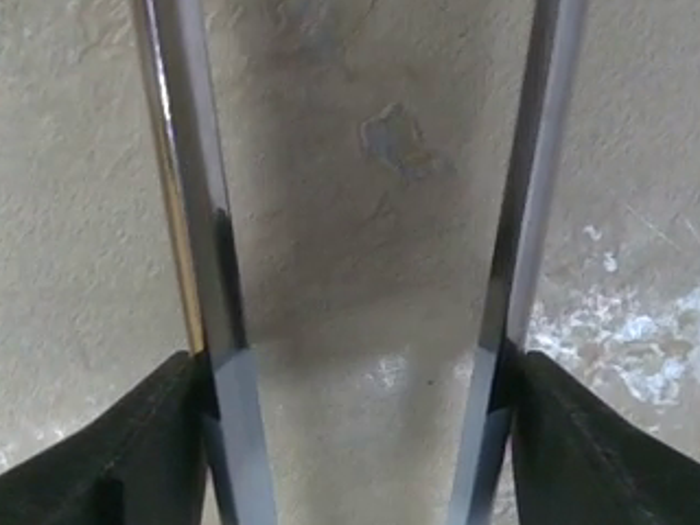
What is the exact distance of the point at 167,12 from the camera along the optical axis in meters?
0.138

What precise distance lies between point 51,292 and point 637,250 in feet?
0.315

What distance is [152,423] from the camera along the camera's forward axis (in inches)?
4.34

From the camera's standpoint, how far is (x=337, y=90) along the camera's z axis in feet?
0.475

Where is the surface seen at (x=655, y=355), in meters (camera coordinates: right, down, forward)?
(0.053, 0.016, 0.165)

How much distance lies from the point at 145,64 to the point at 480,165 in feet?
0.175

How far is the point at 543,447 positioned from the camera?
0.121 meters

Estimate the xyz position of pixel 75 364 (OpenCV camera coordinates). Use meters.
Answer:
(-0.045, 0.017, 0.159)

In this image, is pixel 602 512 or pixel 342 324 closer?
pixel 602 512

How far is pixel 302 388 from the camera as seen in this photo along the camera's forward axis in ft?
0.534

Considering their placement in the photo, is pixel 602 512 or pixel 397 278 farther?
pixel 397 278

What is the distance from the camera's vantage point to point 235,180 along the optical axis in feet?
0.488

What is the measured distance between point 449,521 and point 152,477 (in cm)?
8.2

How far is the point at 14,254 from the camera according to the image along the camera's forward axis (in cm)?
15.1

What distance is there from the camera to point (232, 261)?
15.3cm

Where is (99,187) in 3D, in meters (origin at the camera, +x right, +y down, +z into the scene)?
(-0.039, -0.012, 0.148)

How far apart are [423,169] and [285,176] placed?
2.2 centimetres

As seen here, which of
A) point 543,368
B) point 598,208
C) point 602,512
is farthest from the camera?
point 598,208

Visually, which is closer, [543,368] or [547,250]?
[543,368]

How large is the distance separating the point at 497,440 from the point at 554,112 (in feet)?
0.194

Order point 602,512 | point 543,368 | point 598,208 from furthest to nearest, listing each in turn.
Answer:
1. point 598,208
2. point 543,368
3. point 602,512

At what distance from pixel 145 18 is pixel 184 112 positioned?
0.048 ft

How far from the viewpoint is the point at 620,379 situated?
0.545 ft
